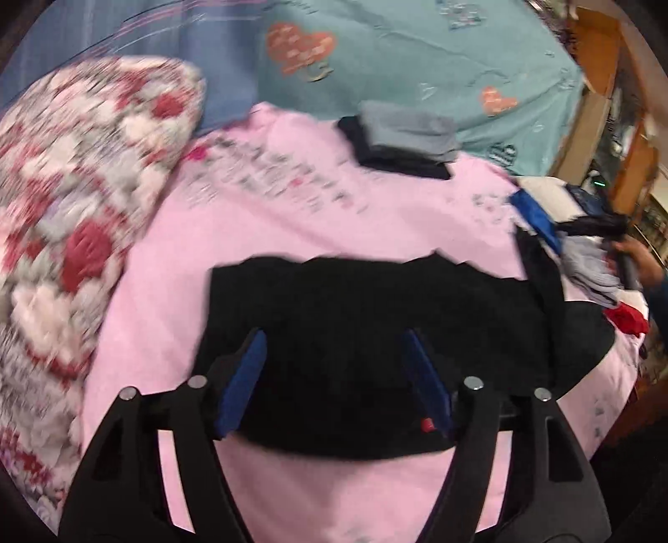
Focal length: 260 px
Tell me how far into the scene the spot at column 513, row 412 sits, measured from the camera. (Unit: inches)
2
Tell me how far into the scene the spot at column 185, row 83 sits, measured from the camera. (Unit: inches)
12
Tell me how far into the scene the spot at column 249, row 54 sits, measured from the camera. (Unit: inches)
15
Tell me how far into the scene the spot at column 425, row 383 sits, measured from the camera. (Unit: inches)
3
Tell me how far into the scene the spot at column 202, row 298 sits, measured from the camera. (Unit: inches)
9
Tell me how far into the scene the spot at column 348, row 168 sits, measured from the camera. (Unit: inches)
17
Distance of the spot at column 137, row 187 from the lens? (Unit: inches)
9
In three-dimensional space, how far apart are the spot at column 202, row 298 and the spot at column 425, row 383? (Unit: inches)
8
